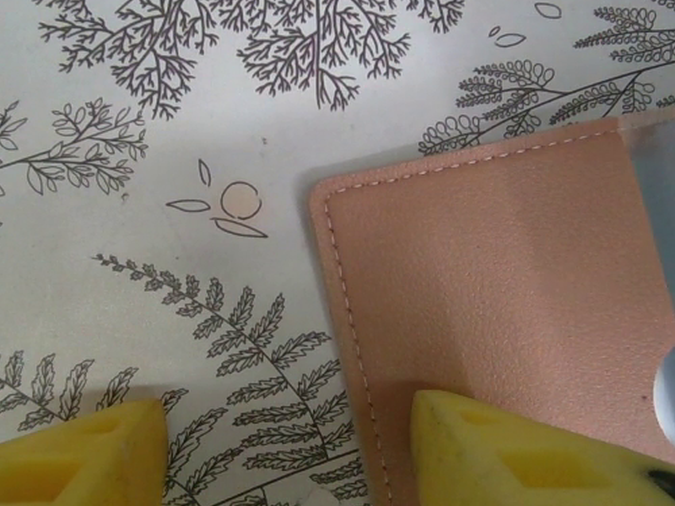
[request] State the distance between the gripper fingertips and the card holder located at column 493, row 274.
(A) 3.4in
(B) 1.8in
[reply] B
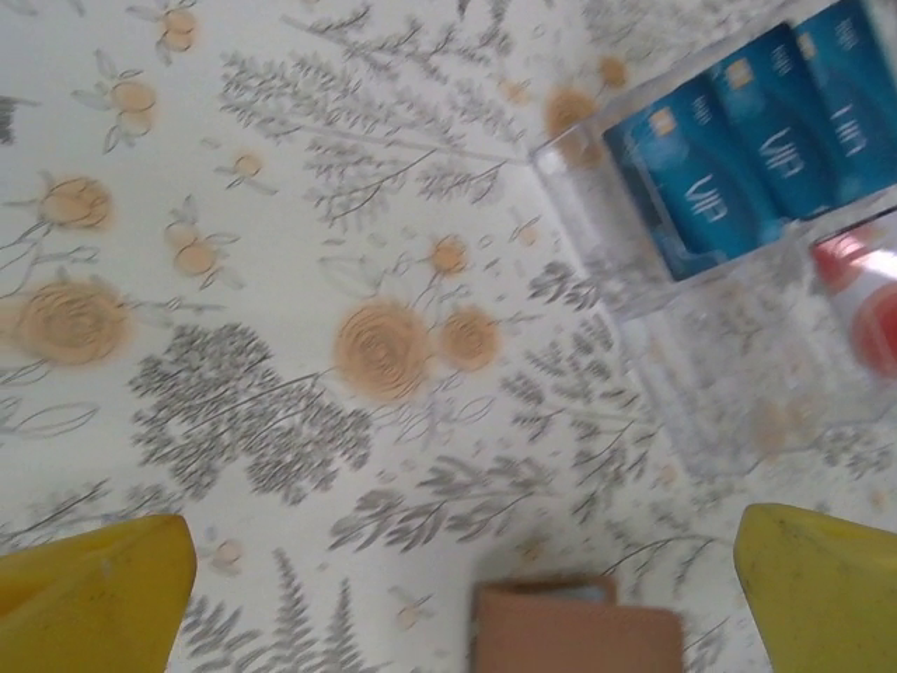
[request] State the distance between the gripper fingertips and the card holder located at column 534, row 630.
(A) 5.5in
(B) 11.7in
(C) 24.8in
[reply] A
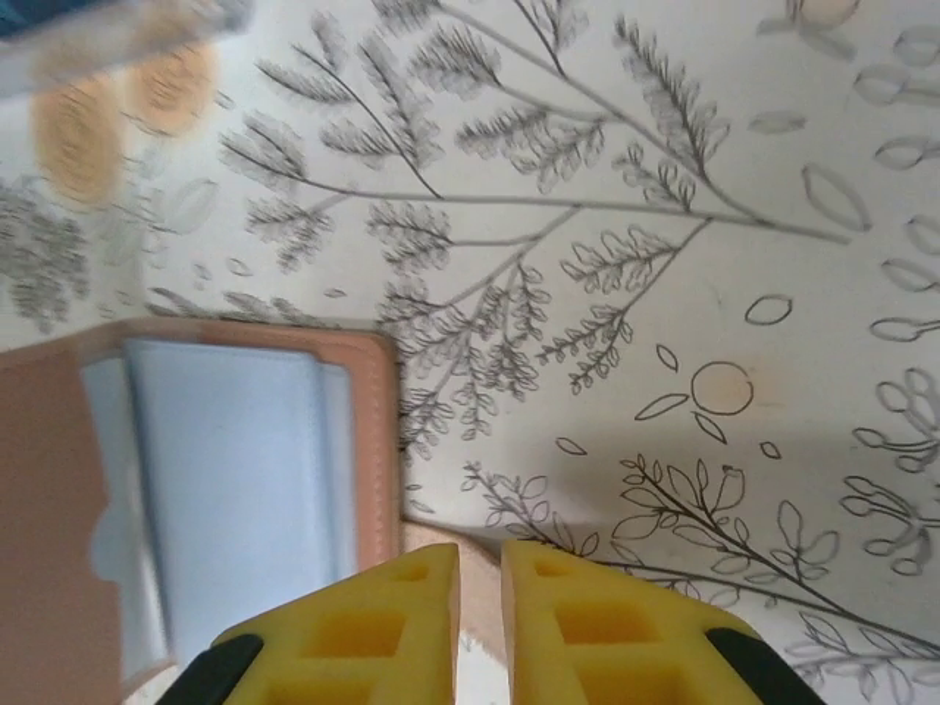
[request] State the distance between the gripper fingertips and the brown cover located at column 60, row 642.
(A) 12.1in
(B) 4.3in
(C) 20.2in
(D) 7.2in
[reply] B
